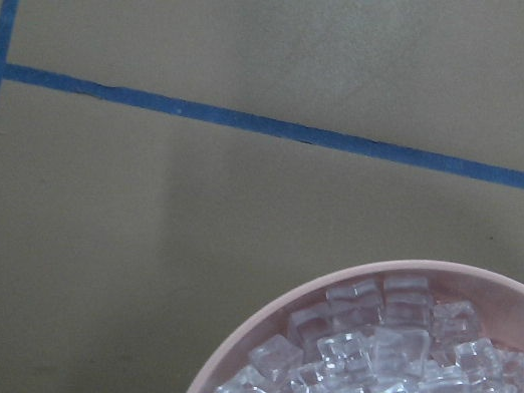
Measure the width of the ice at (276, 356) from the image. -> 2.1 centimeters
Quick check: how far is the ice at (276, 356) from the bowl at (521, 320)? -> 11.7 centimeters
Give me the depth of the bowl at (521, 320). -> 21.0 centimeters
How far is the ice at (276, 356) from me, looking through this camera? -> 23.8 centimeters
